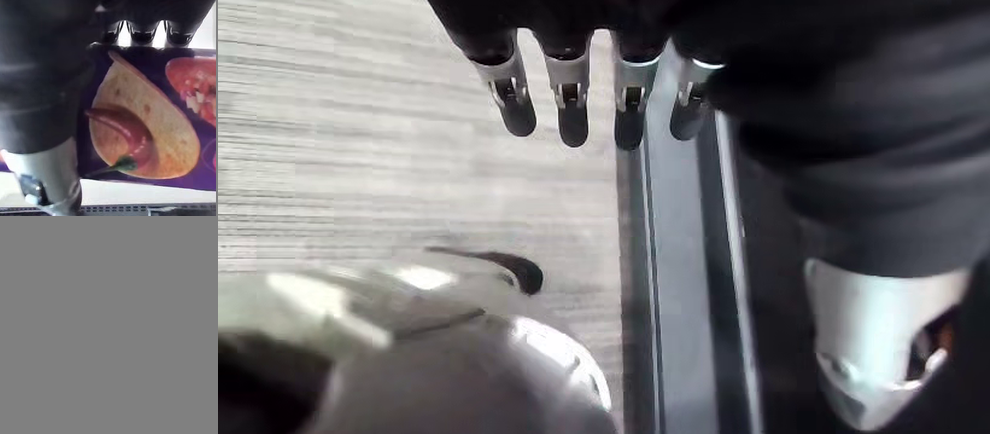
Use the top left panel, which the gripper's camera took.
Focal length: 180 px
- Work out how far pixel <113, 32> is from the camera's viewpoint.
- 105 mm
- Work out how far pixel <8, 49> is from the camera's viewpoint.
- 43 mm
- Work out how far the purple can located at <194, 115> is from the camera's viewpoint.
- 81 mm
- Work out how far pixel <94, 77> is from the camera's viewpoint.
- 82 mm
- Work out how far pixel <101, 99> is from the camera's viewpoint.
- 86 mm
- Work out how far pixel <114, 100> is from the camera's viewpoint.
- 85 mm
